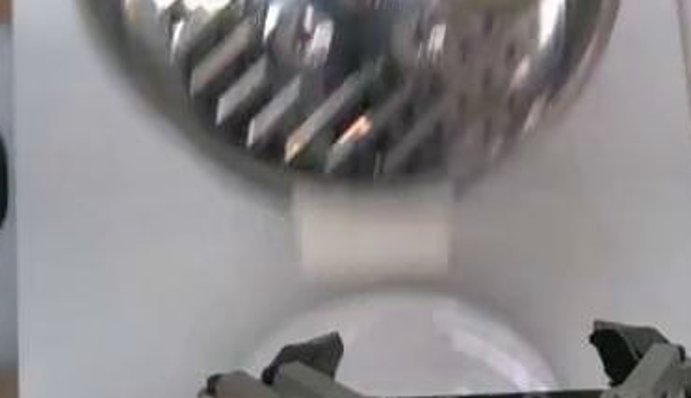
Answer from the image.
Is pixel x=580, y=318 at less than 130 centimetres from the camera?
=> yep
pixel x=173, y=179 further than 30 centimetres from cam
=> yep
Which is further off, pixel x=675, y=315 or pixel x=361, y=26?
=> pixel x=675, y=315
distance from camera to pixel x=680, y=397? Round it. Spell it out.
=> fifteen centimetres
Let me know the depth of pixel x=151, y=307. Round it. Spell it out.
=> fifty-one centimetres
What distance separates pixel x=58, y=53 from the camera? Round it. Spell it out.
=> fifty-four centimetres
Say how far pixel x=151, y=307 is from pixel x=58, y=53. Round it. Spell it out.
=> twenty-two centimetres
